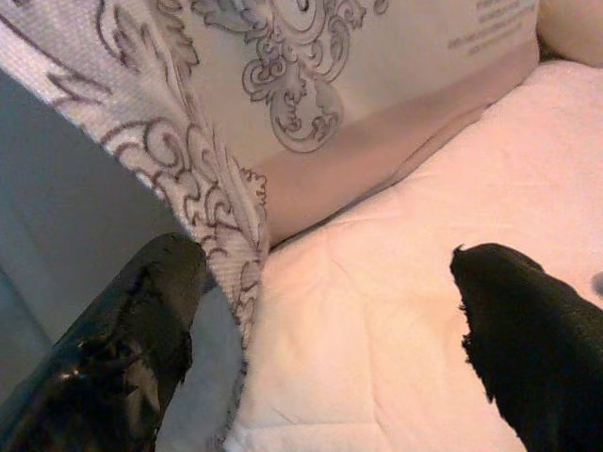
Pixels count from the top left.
1. Depth estimate for point (x=350, y=37), please. (Unit: millimetres) Format: JSON
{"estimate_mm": 366}
2. What's the camera's distance to point (x=513, y=95), in millimetres? Format: JSON
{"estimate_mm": 687}
3. Point (x=469, y=159) and point (x=513, y=95): distance, in millimetres? Format: JSON
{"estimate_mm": 279}
4. Depth estimate for point (x=391, y=337), please. (Unit: millimetres) Format: JSON
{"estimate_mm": 295}
5. i need the depth for point (x=460, y=47)
(Unit: millimetres) Format: JSON
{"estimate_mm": 539}
6. For the log: distance between point (x=375, y=229) and point (x=460, y=47), in millimetres? Format: JSON
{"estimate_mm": 333}
7. I want to know how far point (x=320, y=55) is from the camera. (Unit: millimetres) Format: JSON
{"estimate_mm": 343}
8. Has point (x=469, y=159) got more than 240 mm of space between it and the camera? Format: JSON
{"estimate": true}
